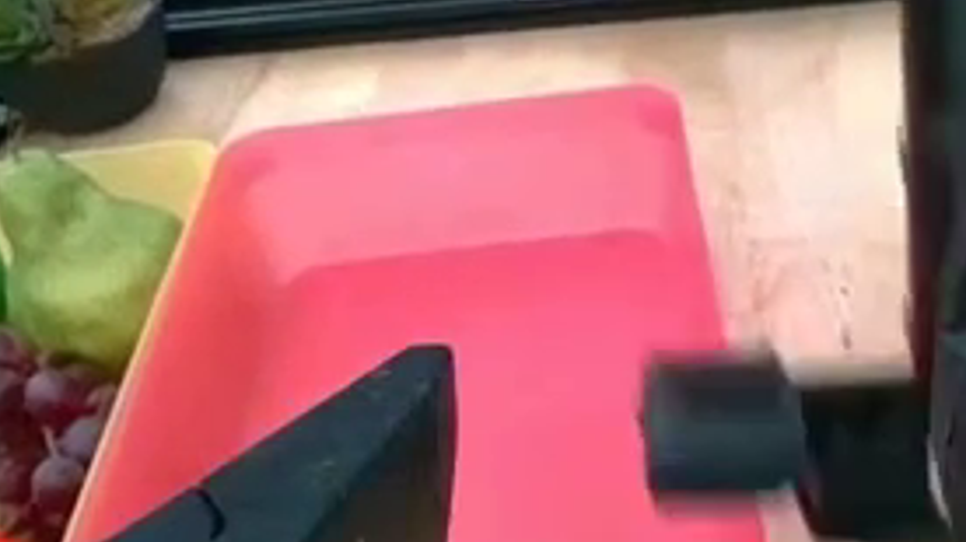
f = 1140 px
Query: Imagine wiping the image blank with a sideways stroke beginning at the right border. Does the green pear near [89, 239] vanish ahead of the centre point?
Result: no
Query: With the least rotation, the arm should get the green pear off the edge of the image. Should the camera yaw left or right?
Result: right
